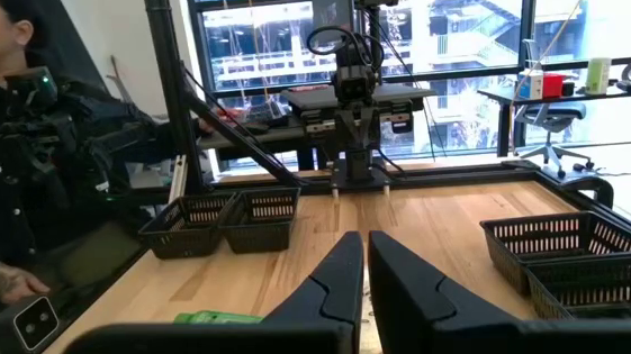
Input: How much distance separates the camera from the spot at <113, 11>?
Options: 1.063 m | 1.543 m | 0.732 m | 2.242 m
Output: 2.242 m
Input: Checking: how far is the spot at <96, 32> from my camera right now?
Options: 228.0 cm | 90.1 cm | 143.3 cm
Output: 228.0 cm
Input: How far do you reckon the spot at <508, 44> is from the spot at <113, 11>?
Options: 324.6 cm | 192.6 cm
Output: 324.6 cm
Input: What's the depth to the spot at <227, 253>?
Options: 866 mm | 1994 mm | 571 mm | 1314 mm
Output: 571 mm
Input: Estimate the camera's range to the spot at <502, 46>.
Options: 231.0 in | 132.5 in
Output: 132.5 in
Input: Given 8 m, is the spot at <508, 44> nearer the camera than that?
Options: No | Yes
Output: Yes
